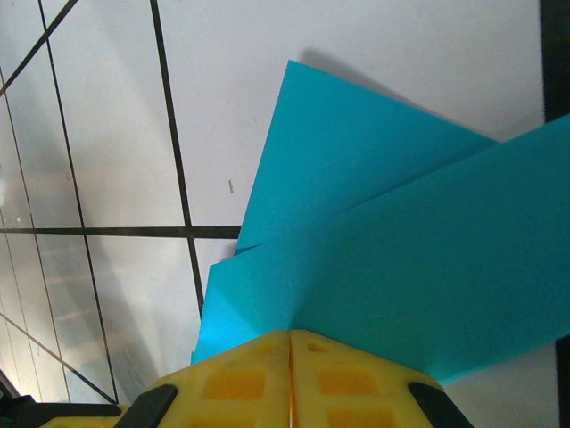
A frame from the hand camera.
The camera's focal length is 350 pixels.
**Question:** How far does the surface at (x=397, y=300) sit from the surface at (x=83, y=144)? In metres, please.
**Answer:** 0.161 metres.

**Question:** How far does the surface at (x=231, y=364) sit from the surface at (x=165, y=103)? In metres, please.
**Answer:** 0.085 metres.

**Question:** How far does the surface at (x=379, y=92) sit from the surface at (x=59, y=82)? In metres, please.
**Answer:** 0.174 metres.

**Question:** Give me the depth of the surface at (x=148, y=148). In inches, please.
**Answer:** 5.0 inches.

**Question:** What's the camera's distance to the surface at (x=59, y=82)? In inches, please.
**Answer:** 6.9 inches.

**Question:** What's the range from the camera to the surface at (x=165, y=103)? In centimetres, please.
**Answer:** 11.6 centimetres.

